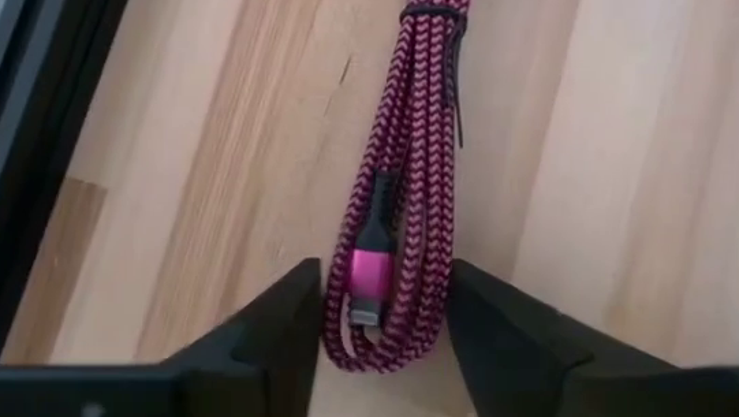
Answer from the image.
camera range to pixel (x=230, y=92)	12 cm.
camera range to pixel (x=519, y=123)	11 cm.
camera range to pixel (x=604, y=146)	10 cm.
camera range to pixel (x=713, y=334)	10 cm.
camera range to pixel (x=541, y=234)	10 cm.
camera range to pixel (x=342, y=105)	11 cm.
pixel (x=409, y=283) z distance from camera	9 cm.
